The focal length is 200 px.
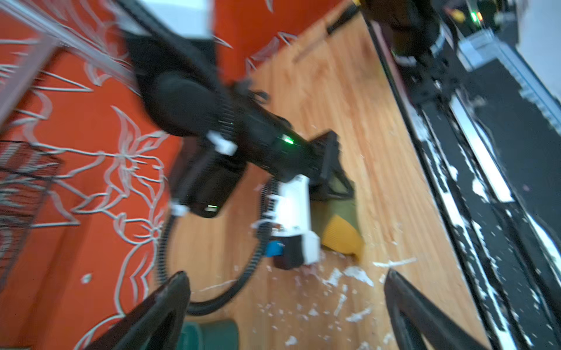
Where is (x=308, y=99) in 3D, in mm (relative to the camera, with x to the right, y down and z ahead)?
(54, -144, 435)

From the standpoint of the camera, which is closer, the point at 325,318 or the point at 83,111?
the point at 325,318

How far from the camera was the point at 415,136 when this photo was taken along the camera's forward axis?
11.40 inches

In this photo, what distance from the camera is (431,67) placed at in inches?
11.73

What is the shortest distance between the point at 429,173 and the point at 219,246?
0.417 metres

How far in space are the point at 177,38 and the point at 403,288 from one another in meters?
0.178

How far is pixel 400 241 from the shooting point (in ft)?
0.834

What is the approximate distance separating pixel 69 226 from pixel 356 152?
69.1 cm

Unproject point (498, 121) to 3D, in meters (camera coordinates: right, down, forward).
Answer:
(0.259, -0.054, 0.237)

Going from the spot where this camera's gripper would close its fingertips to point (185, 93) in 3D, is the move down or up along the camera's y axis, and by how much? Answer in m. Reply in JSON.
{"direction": "up", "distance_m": 0.101}

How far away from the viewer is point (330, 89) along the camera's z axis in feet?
1.342

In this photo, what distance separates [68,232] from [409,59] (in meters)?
0.813

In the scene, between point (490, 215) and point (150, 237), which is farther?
point (150, 237)

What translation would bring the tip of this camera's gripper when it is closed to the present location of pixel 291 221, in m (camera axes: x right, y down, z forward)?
(0.008, 0.003, 0.122)

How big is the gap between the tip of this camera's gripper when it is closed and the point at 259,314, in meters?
0.303

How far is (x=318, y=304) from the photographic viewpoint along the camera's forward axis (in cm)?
28.6

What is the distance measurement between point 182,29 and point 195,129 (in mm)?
62

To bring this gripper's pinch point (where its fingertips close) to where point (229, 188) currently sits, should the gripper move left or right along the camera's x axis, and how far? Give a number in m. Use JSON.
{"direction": "left", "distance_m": 0.059}

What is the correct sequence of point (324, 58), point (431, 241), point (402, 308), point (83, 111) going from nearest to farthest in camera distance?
point (402, 308) → point (431, 241) → point (324, 58) → point (83, 111)

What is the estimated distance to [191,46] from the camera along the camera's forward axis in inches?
5.24

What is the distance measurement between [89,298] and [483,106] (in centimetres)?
85.3

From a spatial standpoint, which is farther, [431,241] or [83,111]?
[83,111]

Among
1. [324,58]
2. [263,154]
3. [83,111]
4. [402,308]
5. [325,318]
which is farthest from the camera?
[83,111]

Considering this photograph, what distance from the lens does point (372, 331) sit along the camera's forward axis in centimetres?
24.1

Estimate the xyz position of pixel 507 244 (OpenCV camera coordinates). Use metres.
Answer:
(0.231, 0.074, 0.204)

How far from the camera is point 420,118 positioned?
11.57 inches

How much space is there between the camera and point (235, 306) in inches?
14.53
